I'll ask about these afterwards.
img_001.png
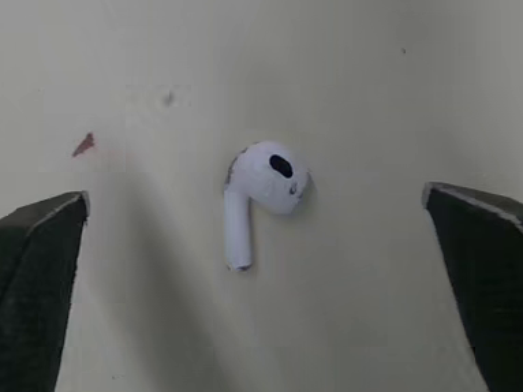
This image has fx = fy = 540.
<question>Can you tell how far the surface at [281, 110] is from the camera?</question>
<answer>124 mm</answer>
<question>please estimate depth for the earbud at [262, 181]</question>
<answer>122 mm</answer>
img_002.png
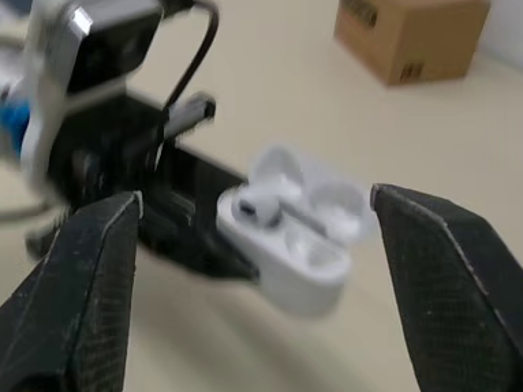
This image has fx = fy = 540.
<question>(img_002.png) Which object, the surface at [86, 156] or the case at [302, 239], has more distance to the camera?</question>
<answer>the surface at [86, 156]</answer>
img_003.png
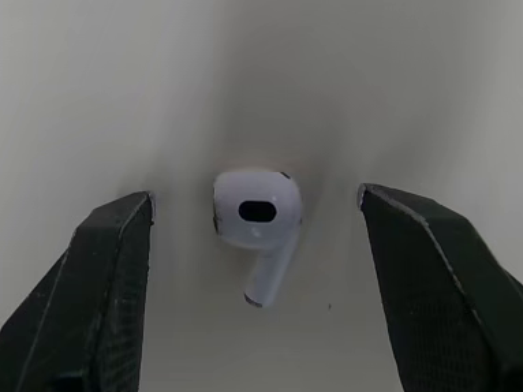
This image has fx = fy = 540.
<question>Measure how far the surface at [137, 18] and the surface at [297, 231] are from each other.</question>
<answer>49 mm</answer>
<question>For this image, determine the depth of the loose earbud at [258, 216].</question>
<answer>101 mm</answer>
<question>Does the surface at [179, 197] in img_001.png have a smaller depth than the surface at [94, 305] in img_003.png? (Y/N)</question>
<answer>N</answer>
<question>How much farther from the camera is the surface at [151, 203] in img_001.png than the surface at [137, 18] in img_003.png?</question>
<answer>35 mm</answer>
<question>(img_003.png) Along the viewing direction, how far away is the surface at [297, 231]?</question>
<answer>105 mm</answer>
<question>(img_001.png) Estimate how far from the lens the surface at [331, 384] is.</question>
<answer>130 mm</answer>
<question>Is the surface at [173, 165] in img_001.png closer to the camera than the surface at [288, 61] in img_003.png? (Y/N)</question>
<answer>N</answer>
